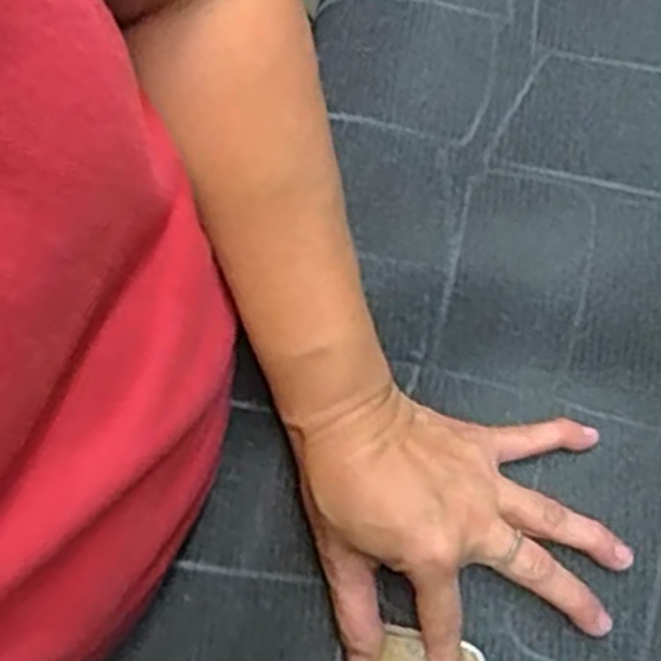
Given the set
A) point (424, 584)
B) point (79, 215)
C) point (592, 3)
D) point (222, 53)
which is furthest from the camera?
point (592, 3)

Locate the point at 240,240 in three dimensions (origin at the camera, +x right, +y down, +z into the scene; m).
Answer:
(-0.034, -0.036, 0.359)

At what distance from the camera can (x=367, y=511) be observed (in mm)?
374

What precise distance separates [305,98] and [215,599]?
0.721 ft

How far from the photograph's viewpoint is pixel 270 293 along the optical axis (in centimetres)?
36.6

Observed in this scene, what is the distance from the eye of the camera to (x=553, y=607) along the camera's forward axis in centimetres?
39.7

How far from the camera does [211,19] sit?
12.64 inches

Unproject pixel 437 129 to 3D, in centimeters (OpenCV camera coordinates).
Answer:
(5.4, -10.2, 44.7)

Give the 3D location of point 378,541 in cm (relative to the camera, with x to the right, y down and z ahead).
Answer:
(2.1, 8.4, 37.2)

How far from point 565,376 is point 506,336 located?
0.111 ft

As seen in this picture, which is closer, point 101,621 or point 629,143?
point 101,621

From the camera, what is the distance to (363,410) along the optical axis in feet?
1.261

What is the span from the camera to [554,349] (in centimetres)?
42.1

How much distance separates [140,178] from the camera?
273 millimetres

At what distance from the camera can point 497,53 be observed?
45.9 cm

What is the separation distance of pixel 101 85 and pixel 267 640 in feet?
0.860

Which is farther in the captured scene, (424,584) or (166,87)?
(424,584)

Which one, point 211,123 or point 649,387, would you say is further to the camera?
point 649,387

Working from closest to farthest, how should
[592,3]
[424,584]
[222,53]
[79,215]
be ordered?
[79,215]
[222,53]
[424,584]
[592,3]

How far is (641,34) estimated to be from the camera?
449 mm

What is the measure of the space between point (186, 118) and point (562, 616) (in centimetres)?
26.4

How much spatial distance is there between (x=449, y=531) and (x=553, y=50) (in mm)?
255

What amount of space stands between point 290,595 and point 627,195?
24.4cm
